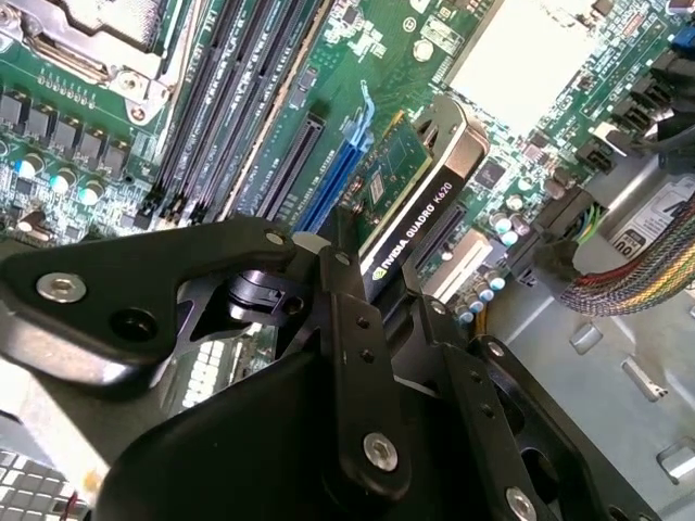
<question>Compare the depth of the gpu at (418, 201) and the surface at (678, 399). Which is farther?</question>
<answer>surface at (678, 399)</answer>
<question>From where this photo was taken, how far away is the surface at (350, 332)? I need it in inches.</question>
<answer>3</answer>
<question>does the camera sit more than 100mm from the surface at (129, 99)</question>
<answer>yes</answer>
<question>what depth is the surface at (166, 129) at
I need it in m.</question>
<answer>0.19</answer>
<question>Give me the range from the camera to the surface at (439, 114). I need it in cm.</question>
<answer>13</answer>
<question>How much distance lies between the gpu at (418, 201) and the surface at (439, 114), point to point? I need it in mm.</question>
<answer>30</answer>
